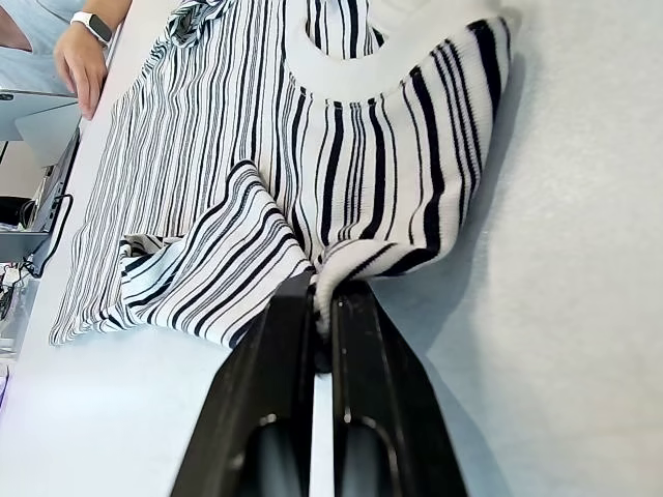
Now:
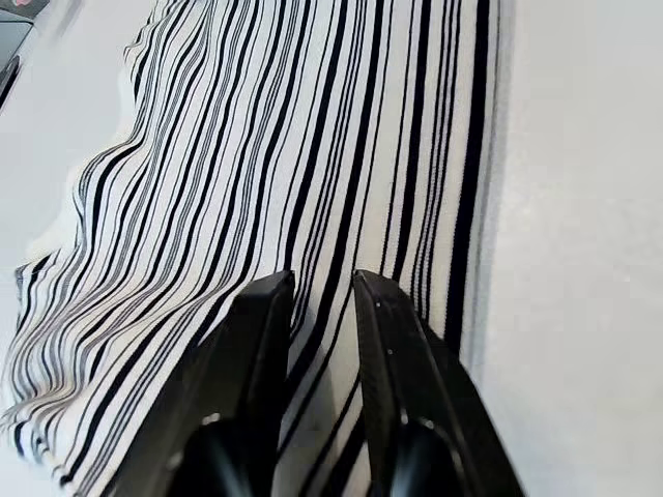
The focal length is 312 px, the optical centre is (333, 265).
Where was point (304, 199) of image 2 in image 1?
[219, 136]
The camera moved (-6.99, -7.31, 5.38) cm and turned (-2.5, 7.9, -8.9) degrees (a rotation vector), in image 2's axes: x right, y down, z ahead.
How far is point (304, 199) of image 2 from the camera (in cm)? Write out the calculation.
Same point in image 1: (219, 136)
Lens distortion: small
Without the rotation = (219, 136) rotated by (2.5, -7.9, 8.9) degrees = (189, 90)
Parallax in x = 189 - 304 = -115 px
Pixels from centre = 189 - 333 = -144 px
Depth = (focal length * move right - pixels from centre * move ahead) / parallax = (312 * (-6.99) - (-144) * 5.38) / (-115) = (-2180.88 - (-774.72)) / (-115) = -1406.16 / (-115) = 12.2 cm
